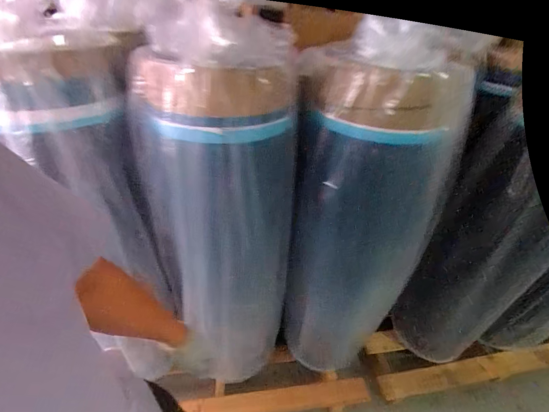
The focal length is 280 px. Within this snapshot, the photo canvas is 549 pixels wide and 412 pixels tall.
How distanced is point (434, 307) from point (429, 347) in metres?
0.212

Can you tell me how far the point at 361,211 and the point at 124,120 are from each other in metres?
0.614

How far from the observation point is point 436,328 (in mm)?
1232

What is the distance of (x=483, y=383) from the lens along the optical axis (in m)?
1.218

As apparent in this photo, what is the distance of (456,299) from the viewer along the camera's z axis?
1.169 meters

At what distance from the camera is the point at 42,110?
19.60 inches

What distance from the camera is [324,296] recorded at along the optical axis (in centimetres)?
103.5

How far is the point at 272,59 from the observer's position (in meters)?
0.551

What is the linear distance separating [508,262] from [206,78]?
1.208 meters

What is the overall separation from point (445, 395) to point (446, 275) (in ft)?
1.688

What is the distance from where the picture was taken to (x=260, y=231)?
2.404 feet

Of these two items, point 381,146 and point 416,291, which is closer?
point 381,146

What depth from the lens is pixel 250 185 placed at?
624 mm

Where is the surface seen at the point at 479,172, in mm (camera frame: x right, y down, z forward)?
(724, -119, 983)

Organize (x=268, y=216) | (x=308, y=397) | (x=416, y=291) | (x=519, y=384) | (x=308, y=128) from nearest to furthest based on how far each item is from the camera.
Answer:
1. (x=308, y=128)
2. (x=268, y=216)
3. (x=308, y=397)
4. (x=416, y=291)
5. (x=519, y=384)

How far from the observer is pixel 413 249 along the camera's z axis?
2.859 feet

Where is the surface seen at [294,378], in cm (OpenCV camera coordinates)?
(8.6, 74.3, 120.0)

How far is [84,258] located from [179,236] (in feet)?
1.466

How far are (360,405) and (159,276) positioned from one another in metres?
0.981

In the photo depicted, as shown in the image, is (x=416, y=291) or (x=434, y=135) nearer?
(x=434, y=135)

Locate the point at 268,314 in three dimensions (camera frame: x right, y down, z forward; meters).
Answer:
(-0.021, 0.351, 0.902)

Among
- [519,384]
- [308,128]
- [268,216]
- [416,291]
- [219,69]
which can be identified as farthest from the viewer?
[519,384]

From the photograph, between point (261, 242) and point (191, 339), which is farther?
point (261, 242)
